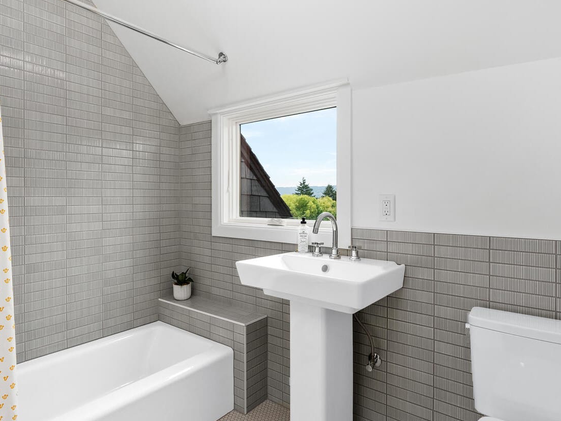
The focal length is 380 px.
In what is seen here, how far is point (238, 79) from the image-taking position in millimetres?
2229

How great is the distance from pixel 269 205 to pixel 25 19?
1.73m

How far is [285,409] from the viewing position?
2.24m

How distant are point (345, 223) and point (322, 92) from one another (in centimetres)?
72

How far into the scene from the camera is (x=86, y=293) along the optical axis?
2291mm

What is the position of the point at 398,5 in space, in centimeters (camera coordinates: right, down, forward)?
(48, -84, 152)

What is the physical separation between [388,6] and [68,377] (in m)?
2.50

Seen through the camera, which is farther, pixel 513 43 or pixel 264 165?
pixel 264 165

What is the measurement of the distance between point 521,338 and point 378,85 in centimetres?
121

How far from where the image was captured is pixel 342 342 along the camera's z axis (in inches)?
69.2

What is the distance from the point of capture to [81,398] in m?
2.16

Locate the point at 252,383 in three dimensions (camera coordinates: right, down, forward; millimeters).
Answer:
(-163, 1010, 2237)

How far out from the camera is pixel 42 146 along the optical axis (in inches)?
81.1

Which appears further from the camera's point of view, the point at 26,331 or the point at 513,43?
the point at 26,331

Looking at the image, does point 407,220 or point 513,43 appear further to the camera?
point 407,220

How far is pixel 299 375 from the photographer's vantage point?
172 centimetres

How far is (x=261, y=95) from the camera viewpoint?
2.26 metres

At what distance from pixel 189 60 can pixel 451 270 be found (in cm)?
187

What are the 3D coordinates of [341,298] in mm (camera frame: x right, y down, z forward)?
(231, 335, 1450)

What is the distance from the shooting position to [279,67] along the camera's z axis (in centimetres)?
202

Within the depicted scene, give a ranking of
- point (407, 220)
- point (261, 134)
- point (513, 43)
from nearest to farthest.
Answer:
point (513, 43) → point (407, 220) → point (261, 134)

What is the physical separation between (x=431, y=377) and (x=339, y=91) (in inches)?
56.2

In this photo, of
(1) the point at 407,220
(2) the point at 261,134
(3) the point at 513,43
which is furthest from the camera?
(2) the point at 261,134
